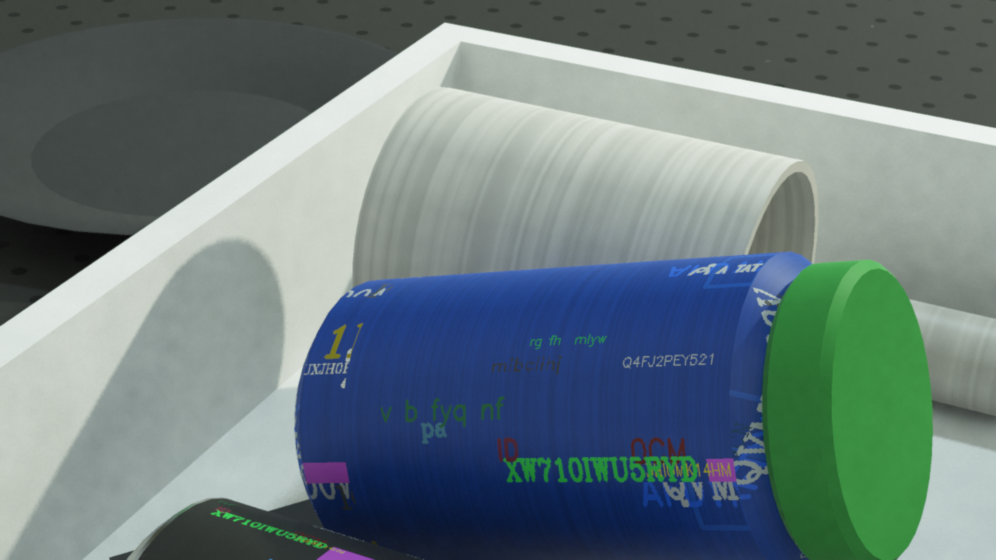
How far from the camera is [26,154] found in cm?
74.2

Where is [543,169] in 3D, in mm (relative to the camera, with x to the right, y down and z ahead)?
(12, -30, 521)

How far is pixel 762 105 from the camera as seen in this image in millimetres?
622

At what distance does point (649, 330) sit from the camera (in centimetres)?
40.8

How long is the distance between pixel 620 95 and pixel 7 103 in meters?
0.267

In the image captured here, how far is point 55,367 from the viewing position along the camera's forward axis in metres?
0.488

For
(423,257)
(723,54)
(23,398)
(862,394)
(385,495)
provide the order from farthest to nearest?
(723,54) > (423,257) > (23,398) > (385,495) > (862,394)

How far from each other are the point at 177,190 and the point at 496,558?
0.318 metres

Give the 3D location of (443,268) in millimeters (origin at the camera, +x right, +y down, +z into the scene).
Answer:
(-15, -3, 525)

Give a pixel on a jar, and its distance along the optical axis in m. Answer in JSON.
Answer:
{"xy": [622, 412], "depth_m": 0.405}

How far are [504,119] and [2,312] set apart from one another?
20.4 cm

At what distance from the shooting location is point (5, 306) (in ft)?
2.122

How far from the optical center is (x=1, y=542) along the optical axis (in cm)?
48.4

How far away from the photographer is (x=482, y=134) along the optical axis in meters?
0.534

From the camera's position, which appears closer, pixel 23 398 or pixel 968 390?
pixel 23 398

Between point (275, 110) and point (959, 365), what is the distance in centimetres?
32.2

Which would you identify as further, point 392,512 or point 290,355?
point 290,355

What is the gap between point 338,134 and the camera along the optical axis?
59.7cm
